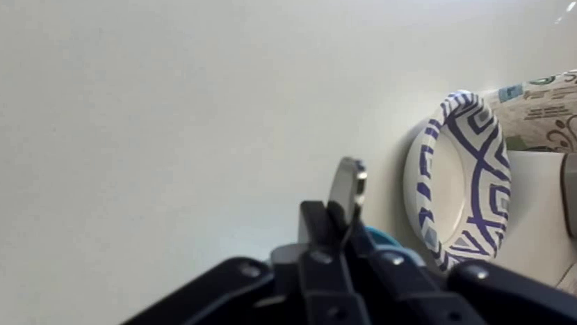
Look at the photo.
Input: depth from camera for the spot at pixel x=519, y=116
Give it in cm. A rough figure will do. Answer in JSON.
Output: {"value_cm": 49}
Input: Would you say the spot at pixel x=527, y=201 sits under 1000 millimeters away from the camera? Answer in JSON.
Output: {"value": true}
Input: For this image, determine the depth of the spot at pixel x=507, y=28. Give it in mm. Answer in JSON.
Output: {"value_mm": 569}
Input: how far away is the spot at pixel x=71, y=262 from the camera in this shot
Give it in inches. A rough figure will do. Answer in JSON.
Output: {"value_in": 9}
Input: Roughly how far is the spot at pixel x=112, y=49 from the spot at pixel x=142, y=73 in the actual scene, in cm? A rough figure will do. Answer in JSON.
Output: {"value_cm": 2}
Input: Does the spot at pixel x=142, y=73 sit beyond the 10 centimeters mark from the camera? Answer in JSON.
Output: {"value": true}
